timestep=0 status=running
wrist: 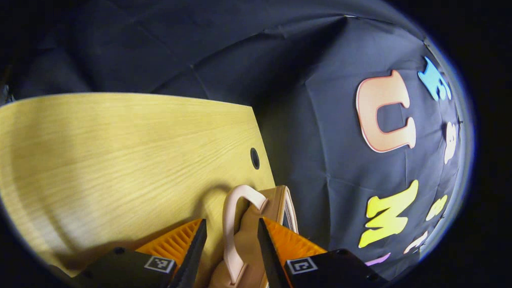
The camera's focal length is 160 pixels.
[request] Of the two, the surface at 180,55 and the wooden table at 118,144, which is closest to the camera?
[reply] wooden table at 118,144
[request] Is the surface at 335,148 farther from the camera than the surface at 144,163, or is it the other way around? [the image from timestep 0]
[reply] surface at 335,148
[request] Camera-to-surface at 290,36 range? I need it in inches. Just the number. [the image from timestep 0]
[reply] 13.5
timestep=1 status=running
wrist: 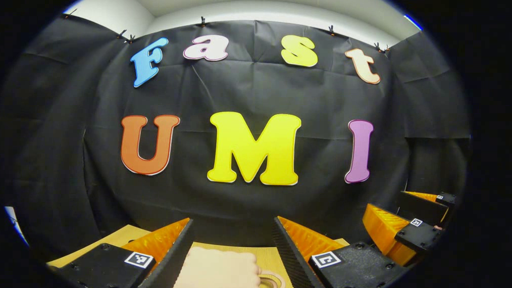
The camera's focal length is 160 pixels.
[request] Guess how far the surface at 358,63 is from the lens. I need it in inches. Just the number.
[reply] 25.1
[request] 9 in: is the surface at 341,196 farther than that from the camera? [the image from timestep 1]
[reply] yes
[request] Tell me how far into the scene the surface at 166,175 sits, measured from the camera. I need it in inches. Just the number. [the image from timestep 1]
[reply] 21.5
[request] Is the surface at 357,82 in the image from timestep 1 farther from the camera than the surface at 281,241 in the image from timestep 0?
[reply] yes
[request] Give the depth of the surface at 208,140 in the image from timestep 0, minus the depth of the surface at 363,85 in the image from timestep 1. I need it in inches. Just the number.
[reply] -17.3
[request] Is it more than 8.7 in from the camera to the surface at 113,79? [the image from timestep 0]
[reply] yes
